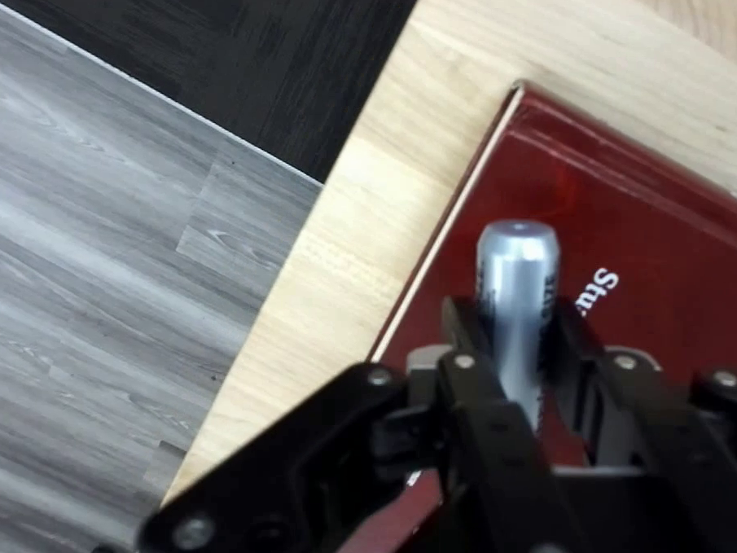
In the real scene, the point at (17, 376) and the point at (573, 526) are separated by 158.5 centimetres, point to point.
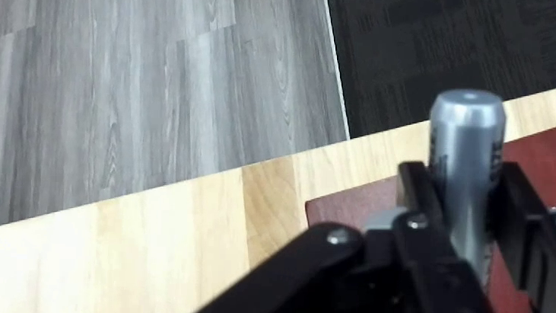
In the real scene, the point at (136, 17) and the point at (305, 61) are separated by 59.7 centimetres, point to point.
